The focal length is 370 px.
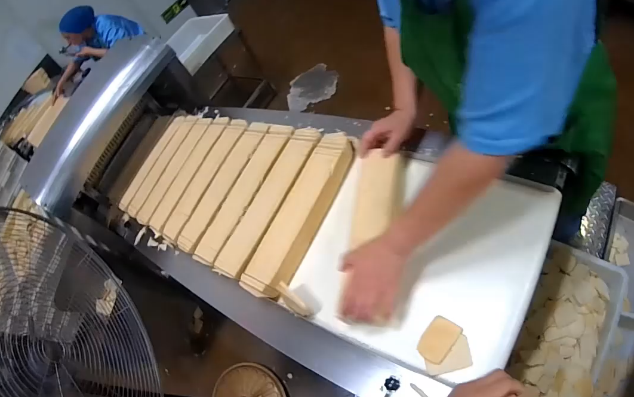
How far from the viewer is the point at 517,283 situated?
545 millimetres

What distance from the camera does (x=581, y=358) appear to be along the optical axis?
76.5 cm

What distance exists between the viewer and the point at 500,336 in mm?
513

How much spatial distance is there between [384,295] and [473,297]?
157mm

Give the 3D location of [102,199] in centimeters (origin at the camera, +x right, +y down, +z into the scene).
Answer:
(-84.3, -2.4, 126.2)

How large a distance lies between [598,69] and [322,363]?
0.74m

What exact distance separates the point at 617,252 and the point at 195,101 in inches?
76.10

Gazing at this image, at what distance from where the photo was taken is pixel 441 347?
1.748 feet

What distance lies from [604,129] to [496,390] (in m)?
0.51

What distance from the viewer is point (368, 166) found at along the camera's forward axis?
0.72 metres

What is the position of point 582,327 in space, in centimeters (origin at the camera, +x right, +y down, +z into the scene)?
(75.3, 35.2, 79.4)

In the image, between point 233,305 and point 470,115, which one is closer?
point 470,115

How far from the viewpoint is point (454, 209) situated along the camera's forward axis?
0.47 meters

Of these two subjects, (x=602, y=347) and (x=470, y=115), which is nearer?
(x=470, y=115)

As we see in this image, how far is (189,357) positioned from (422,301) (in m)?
1.55

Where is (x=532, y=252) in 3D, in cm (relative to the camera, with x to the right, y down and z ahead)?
(37.7, 8.8, 55.9)

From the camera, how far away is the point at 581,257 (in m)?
0.88

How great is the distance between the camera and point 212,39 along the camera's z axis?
1.91m

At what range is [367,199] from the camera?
0.68 meters

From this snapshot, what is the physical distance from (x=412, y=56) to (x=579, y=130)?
33.1 cm
